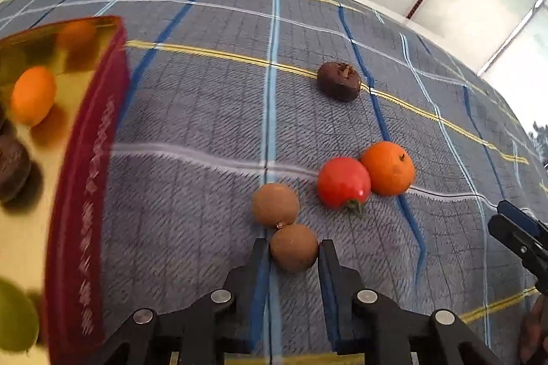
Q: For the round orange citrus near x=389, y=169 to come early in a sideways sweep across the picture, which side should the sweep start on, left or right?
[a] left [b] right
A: b
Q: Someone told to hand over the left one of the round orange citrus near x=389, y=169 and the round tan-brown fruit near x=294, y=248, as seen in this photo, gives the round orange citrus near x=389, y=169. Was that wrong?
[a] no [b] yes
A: b
